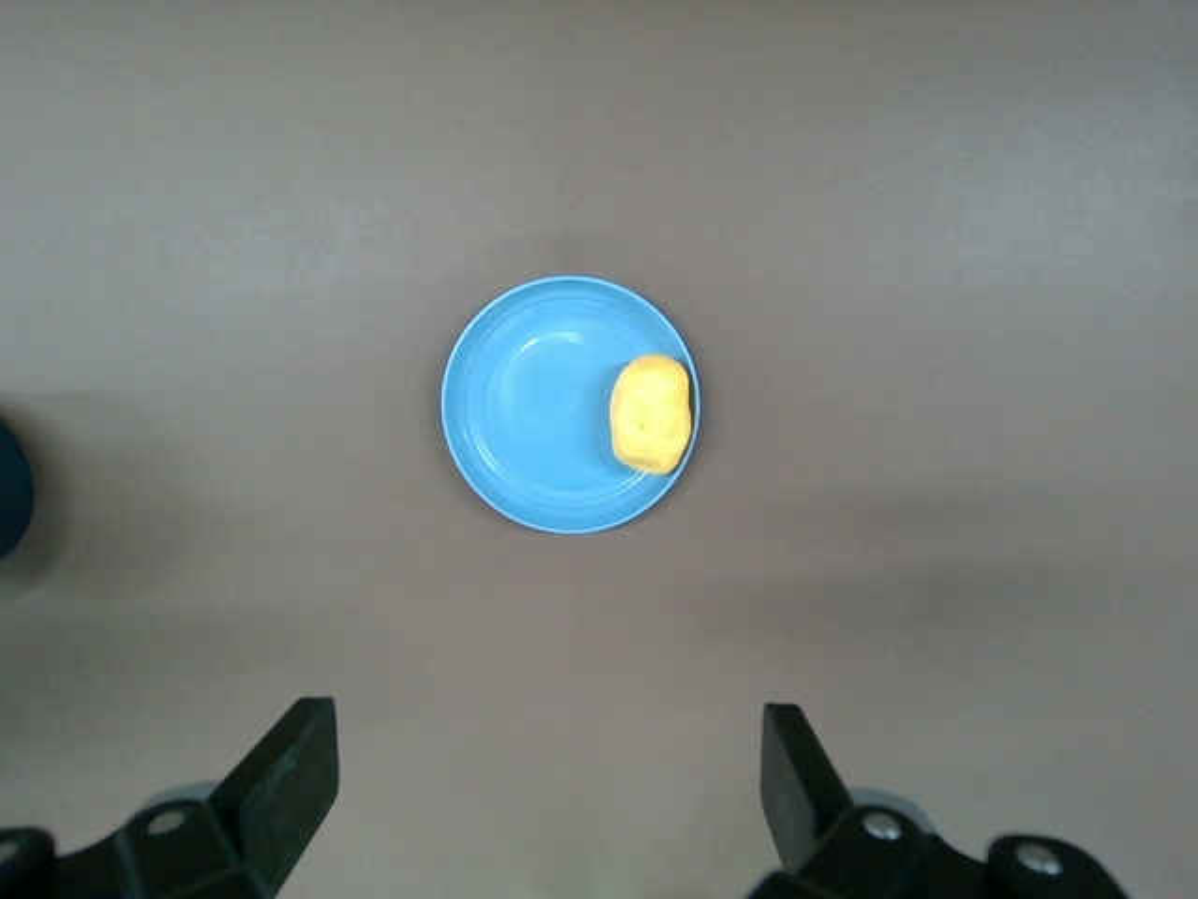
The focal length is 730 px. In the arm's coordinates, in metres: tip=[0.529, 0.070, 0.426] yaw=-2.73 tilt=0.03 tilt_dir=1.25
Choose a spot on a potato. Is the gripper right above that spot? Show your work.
Potato: at (652, 412)
Spot straight below the gripper: (594, 455)
Offset right in the picture ≈ 0.045 m
Offset up in the picture ≈ 0.037 m
Picture right, in the arm's axes = (cos(yaw), sin(yaw)) = (cos(-2.73), sin(-2.73)) = (-0.916, -0.400)
Picture up, in the arm's axes = (-sin(yaw), cos(yaw)) = (0.400, -0.916)
Move = offset right × picture right + offset up × picture up = 0.045 × (-0.916, -0.400) + 0.037 × (0.400, -0.916) = (-0.026, -0.052) m
Goal = tip + move = (0.529, 0.070) + (-0.026, -0.052) = (0.503, 0.018) m
Length of the move = √((-0.026)² + (-0.052)²) = 0.058 m
Lined up (within 0.02 m)? 0.058 ≥ 0.02, so no
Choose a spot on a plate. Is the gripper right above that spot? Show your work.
Plate: at (536, 401)
Spot straight below the gripper: (594, 455)
Offset right in the picture ≈ -0.045 m
Offset up in the picture ≈ 0.045 m
Picture right, in the arm's axes = (cos(yaw), sin(yaw)) = (cos(-2.73), sin(-2.73)) = (-0.916, -0.400)
Picture up, in the arm's axes = (-sin(yaw), cos(yaw)) = (0.400, -0.916)
Move = offset right × picture right + offset up × picture up = -0.045 × (-0.916, -0.400) + 0.045 × (0.400, -0.916) = (0.059, -0.023) m
Goal = tip + move = (0.529, 0.070) + (0.059, -0.023) = (0.588, 0.047) m
Length of the move = √(0.059² + (-0.023)²) = 0.063 m
Lined up (within 0.02 m)? 0.063 ≥ 0.02, so no
